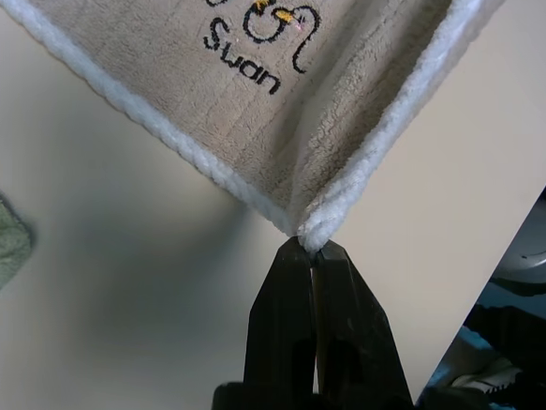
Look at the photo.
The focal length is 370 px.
**Question:** How far does the camera sit from the spot at 437,101 in cm? Write numbers in words.
**Answer:** twenty centimetres

**Question:** How far does the camera sit from the spot at 180,295 in cm? Write numbers in words.
**Answer:** eighteen centimetres

**Question:** How far does the camera sit from the spot at 57,272 in cm? Write numbers in words.
**Answer:** sixteen centimetres

**Question:** How far does the camera sit from the spot at 374,70 in cm? Write numbers in words.
**Answer:** thirteen centimetres

**Question:** How far does the camera sit from the spot at 147,239 in cm? Write numbers in words.
**Answer:** seventeen centimetres

**Question:** How far does the camera sit from the spot at 164,288 in cm? Write numbers in words.
**Answer:** eighteen centimetres

